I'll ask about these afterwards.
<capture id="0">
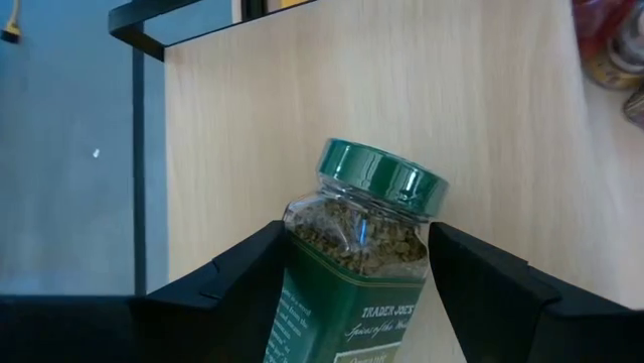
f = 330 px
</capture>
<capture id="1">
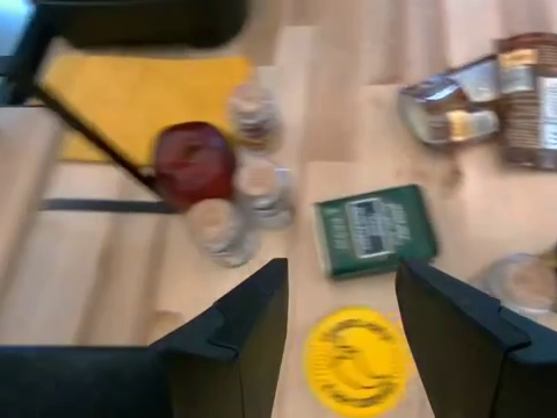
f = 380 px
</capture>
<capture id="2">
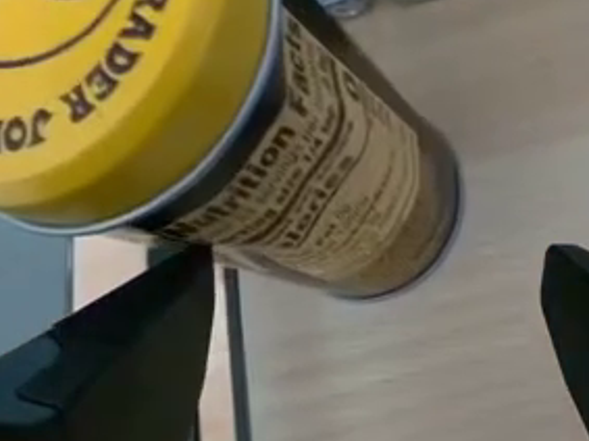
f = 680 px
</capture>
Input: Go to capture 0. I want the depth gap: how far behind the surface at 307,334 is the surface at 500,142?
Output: 3.2 centimetres
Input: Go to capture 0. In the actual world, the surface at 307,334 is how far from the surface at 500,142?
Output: 9.4 centimetres
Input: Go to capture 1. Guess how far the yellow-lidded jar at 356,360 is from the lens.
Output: 16.4 centimetres
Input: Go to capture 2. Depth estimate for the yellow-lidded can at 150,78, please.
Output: 6.8 centimetres
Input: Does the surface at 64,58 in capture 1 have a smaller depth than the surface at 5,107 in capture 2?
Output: nope
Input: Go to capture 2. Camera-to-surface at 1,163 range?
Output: 7.3 centimetres
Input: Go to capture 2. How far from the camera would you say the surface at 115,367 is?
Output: 7.1 centimetres
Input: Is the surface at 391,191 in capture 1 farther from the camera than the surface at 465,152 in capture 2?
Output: yep
